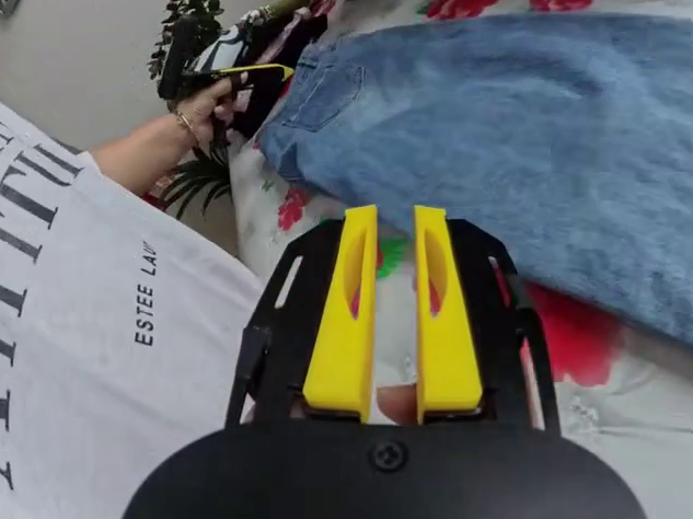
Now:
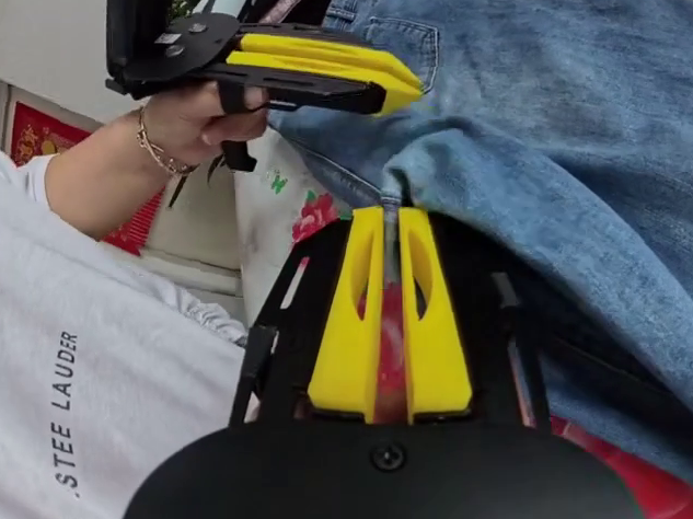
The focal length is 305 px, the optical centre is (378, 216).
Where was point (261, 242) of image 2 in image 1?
[255, 229]
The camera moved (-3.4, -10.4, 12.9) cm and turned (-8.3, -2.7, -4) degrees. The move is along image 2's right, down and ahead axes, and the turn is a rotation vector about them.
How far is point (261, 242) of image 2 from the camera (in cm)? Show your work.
In image 1: (255, 229)
Lens distortion: small
Without the rotation = (255, 229) rotated by (8.3, 2.7, 4) degrees = (272, 177)
Parallax in y = 177 - 242 = -65 px
Pixels from centre = 177 - 216 = -39 px
Depth = (focal length × move down - pixels from centre × move ahead) / parallax = (305 × (-10.4) - (-39) × 12.9) / (-65) = (-3172 - (-503.1)) / (-65) = -2668.9 / (-65) = 41.1 cm
